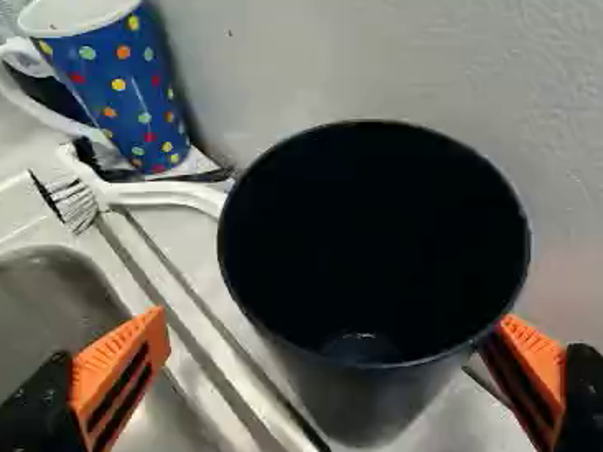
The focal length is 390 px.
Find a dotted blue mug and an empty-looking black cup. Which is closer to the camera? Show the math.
Dotted blue mug: pixel (119, 84), depth ≈ 29.4 cm
Empty-looking black cup: pixel (373, 244), depth ≈ 17.9 cm
Comparison: 17.9 < 29.4
Closer to the camera: empty-looking black cup
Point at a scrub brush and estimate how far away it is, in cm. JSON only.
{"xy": [147, 192], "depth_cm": 32.2}
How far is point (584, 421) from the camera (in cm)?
10.6
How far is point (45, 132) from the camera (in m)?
0.409
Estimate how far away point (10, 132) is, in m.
0.391
